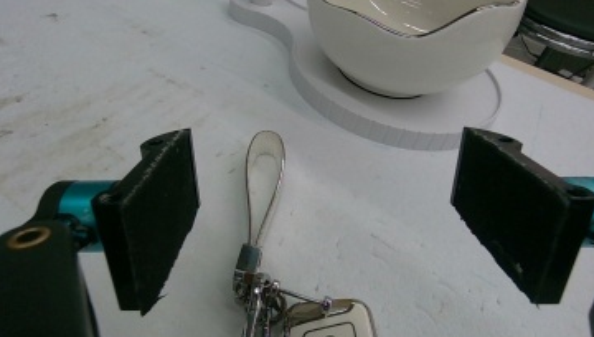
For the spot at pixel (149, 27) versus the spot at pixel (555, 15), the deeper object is the spot at pixel (555, 15).
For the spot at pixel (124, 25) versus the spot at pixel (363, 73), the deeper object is the spot at pixel (124, 25).
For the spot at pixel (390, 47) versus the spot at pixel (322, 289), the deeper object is the spot at pixel (390, 47).
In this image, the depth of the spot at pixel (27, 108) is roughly 21 cm.
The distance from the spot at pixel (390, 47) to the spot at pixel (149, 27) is 20 cm.
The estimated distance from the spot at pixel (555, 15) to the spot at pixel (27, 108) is 108 cm.
